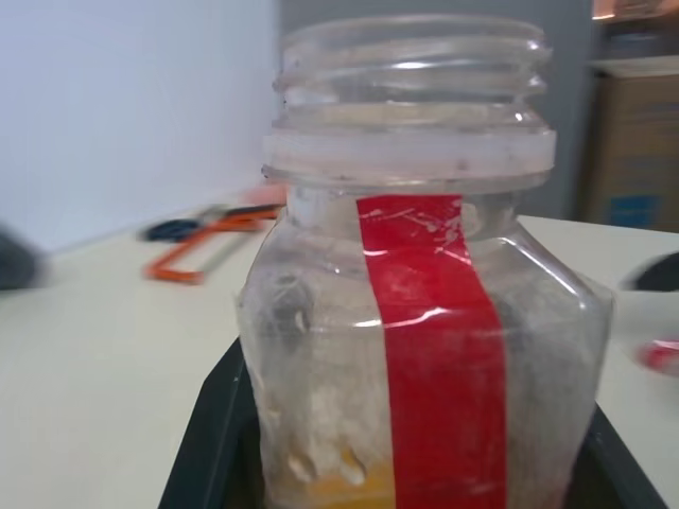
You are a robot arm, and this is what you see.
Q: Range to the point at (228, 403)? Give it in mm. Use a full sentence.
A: Along the camera's viewing axis, the point at (228, 403) is 65 millimetres out.
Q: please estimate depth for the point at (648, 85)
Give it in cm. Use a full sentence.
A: The distance between the lens and the point at (648, 85) is 88.2 centimetres.
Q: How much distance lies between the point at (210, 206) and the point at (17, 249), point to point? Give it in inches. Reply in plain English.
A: Straight-line distance, the point at (210, 206) to the point at (17, 249): 12.4 inches.
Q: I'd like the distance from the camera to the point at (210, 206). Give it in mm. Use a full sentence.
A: Measured from the camera, the point at (210, 206) is 696 millimetres away.
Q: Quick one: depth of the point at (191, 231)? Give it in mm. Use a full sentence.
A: The point at (191, 231) has a depth from the camera of 558 millimetres.
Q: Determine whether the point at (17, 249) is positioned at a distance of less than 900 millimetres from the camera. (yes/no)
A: Yes.
